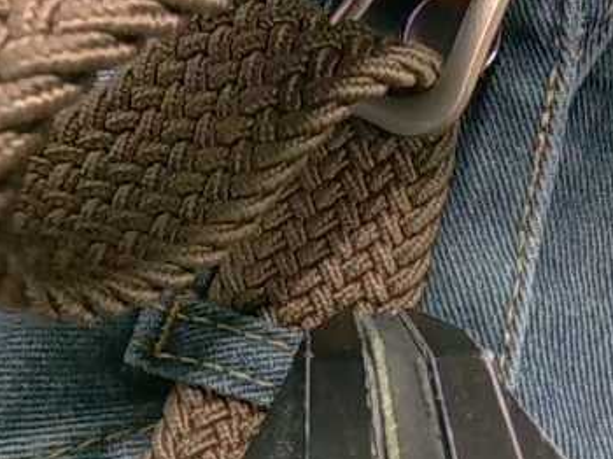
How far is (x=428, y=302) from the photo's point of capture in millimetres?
101

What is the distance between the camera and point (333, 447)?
2.40 inches

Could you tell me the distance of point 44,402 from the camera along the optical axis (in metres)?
0.10

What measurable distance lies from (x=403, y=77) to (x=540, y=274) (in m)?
0.04

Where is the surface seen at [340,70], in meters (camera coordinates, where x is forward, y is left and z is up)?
(0.088, -0.004, 0.020)

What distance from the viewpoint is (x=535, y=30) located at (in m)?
0.11

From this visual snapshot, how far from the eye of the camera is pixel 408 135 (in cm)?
9.6

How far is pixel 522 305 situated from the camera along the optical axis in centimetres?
9.8

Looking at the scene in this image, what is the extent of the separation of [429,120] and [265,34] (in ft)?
0.08

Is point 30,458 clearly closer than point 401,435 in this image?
No

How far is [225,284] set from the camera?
9.7 cm

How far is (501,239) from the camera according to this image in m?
0.10

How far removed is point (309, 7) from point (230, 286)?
0.04 metres

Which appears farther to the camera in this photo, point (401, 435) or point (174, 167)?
point (174, 167)

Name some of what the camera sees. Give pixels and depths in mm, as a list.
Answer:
- braided belt (149, 179): 84 mm

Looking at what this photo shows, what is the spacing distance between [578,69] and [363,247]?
0.05 m

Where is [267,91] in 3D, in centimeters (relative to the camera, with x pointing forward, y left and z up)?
(8.7, 0.5, 1.7)
